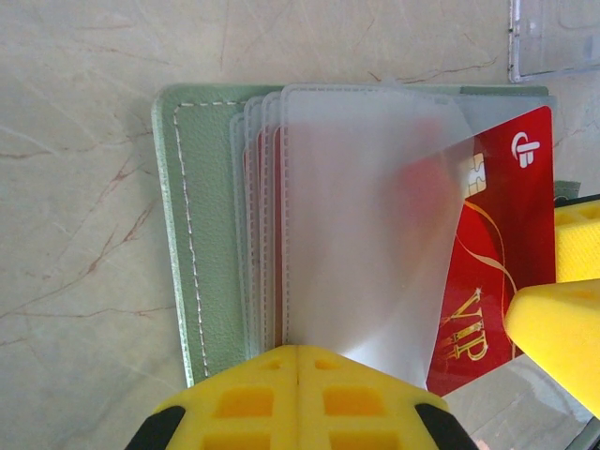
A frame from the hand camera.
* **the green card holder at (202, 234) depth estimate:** 7.6 cm
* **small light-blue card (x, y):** Not in view
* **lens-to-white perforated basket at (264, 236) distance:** Not in view
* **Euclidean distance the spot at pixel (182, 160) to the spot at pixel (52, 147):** 2.2 cm
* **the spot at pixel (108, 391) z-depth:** 7.8 cm
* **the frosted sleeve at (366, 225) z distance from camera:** 9.5 cm
